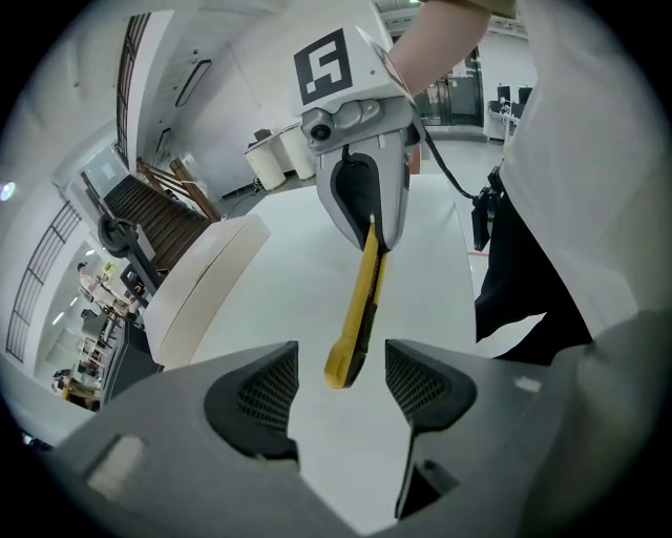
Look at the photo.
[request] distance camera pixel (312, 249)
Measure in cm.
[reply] Approximately 25.8 centimetres
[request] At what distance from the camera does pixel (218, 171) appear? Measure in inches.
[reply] Approximately 118.8 inches
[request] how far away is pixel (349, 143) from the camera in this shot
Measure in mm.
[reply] Approximately 120 millimetres
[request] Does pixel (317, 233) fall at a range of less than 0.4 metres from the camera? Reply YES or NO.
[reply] YES
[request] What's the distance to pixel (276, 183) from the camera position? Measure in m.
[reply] Approximately 2.348 metres
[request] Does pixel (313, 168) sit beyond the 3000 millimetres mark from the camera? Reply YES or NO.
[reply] NO
